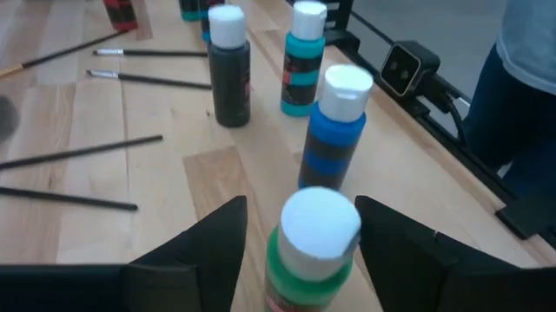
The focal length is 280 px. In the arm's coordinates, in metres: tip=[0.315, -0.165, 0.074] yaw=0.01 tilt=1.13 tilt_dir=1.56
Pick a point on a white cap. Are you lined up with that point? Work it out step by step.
White cap: pixel (321, 219)
Going straight down, the gripper lands at: (305, 207)
Offset right in the picture ≈ 0.003 m
Offset up in the picture ≈ -0.013 m
Picture right, in the arm's axes = (cos(yaw), sin(yaw)) = (cos(0.01), sin(0.01)) = (1.000, 0.010)
Picture up, in the arm's axes = (-sin(yaw), cos(yaw)) = (-0.010, 1.000)
Move = offset right × picture right + offset up × picture up = 0.003 × (1.000, 0.010) + (-0.013) × (-0.010, 1.000) = (0.003, -0.013) m
Target = tip + move = (0.315, -0.165) + (0.003, -0.013) = (0.318, -0.178) m
Distance to move = √(0.003² + (-0.013)²) = 0.013 m
Lined up (within 0.02 m)? 0.013 < 0.02, so yes
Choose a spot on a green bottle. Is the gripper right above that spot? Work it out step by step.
Green bottle: pixel (314, 239)
Going straight down, the gripper lands at: (305, 207)
Offset right in the picture ≈ 0.000 m
Offset up in the picture ≈ -0.020 m
Picture right, in the arm's axes = (cos(yaw), sin(yaw)) = (cos(0.01), sin(0.01)) = (1.000, 0.010)
Picture up, in the arm's axes = (-sin(yaw), cos(yaw)) = (-0.010, 1.000)
Move = offset right × picture right + offset up × picture up = 0.000 × (1.000, 0.010) + (-0.020) × (-0.010, 1.000) = (0.000, -0.020) m
Target = tip + move = (0.315, -0.165) + (0.000, -0.020) = (0.315, -0.185) m
Distance to move = √(0.000² + (-0.020)²) = 0.02000 m
Lined up (within 0.02 m)? 0.02000 ≥ 0.02, so no
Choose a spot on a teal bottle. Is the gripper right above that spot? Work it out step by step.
Teal bottle: pixel (306, 40)
Going straight down, the gripper lands at: (305, 207)
Offset right in the picture ≈ 0.012 m
Offset up in the picture ≈ 0.164 m
Picture right, in the arm's axes = (cos(yaw), sin(yaw)) = (cos(0.01), sin(0.01)) = (1.000, 0.010)
Picture up, in the arm's axes = (-sin(yaw), cos(yaw)) = (-0.010, 1.000)
Move = offset right × picture right + offset up × picture up = 0.012 × (1.000, 0.010) + 0.164 × (-0.010, 1.000) = (0.010, 0.164) m
Target = tip + move = (0.315, -0.165) + (0.010, 0.164) = (0.325, -0.001) m
Distance to move = √(0.010² + 0.164²) = 0.164 m
Lined up (within 0.02 m)? 0.164 ≥ 0.02, so no
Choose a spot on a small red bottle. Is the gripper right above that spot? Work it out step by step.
Small red bottle: pixel (124, 17)
Going straight down, the gripper lands at: (305, 207)
Offset right in the picture ≈ -0.216 m
Offset up in the picture ≈ 0.331 m
Picture right, in the arm's axes = (cos(yaw), sin(yaw)) = (cos(0.01), sin(0.01)) = (1.000, 0.010)
Picture up, in the arm's axes = (-sin(yaw), cos(yaw)) = (-0.010, 1.000)
Move = offset right × picture right + offset up × picture up = -0.216 × (1.000, 0.010) + 0.331 × (-0.010, 1.000) = (-0.219, 0.329) m
Target = tip + move = (0.315, -0.165) + (-0.219, 0.329) = (0.096, 0.164) m
Distance to move = √((-0.219)² + 0.329²) = 0.395 m
Lined up (within 0.02 m)? 0.395 ≥ 0.02, so no
